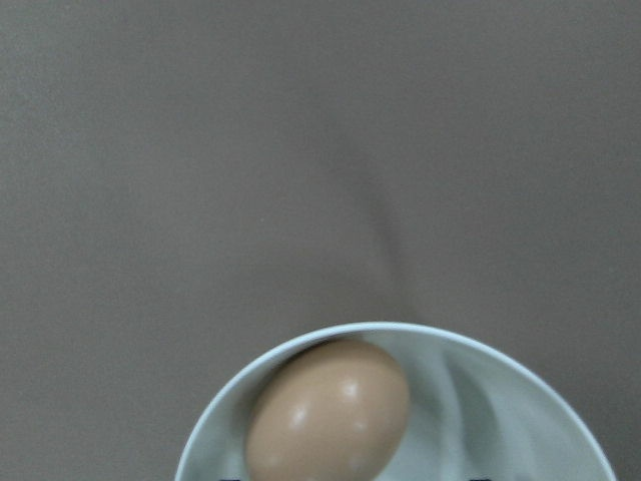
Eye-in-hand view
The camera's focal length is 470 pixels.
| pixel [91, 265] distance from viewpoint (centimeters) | 18 |
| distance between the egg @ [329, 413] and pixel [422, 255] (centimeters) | 6 |
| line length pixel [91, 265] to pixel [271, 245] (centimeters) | 7 |
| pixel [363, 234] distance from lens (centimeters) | 17 |
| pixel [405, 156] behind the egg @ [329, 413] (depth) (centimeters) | 3 |
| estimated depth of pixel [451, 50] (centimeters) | 16 |
